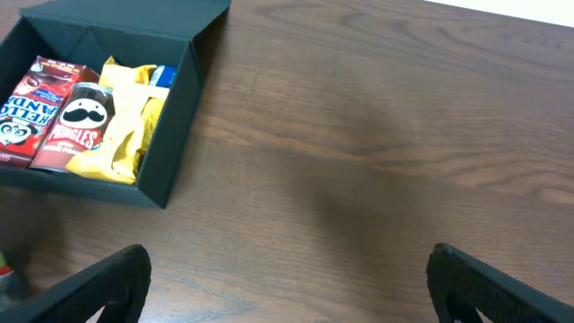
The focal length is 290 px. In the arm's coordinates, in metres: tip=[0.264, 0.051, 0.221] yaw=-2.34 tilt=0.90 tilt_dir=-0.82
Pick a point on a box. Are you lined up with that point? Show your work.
Box: pixel (70, 30)
Going straight down, the gripper lands at: (269, 293)
Gap right in the image ≈ -0.249 m
Gap up in the image ≈ 0.280 m
Image right, in the arm's axes = (cos(yaw), sin(yaw)) = (cos(-2.34), sin(-2.34)) = (-0.696, -0.718)
Image up, in the arm's axes = (-sin(yaw), cos(yaw)) = (0.718, -0.696)
Move = gap right * image right + gap up * image up = -0.249 * (-0.696, -0.718) + 0.280 * (0.718, -0.696) = (0.374, -0.016) m
Target = tip + move = (0.264, 0.051) + (0.374, -0.016) = (0.638, 0.035) m
Length of the move = sqrt(0.374^2 + (-0.016)^2) = 0.374 m
Lined up (within 0.02 m)? 0.374 >= 0.02, so no
